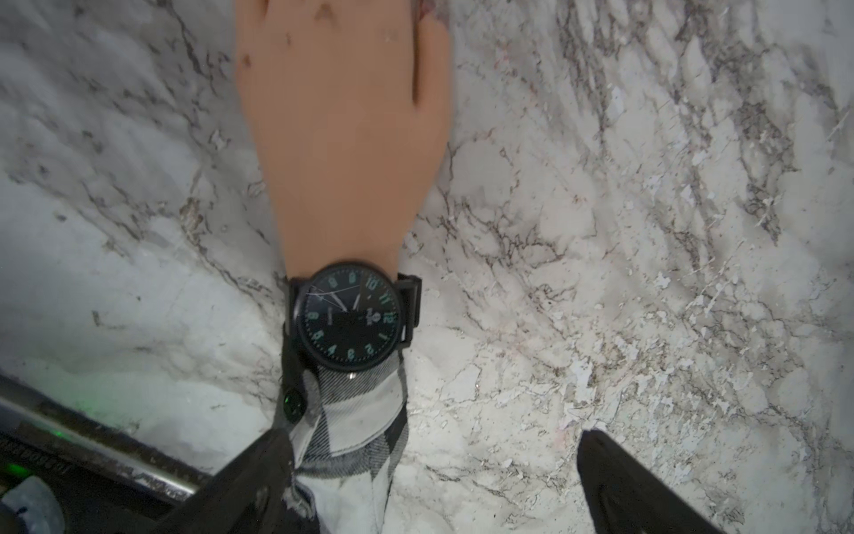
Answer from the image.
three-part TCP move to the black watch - Left by 30 millimeters, up by 22 millimeters, forward by 36 millimeters
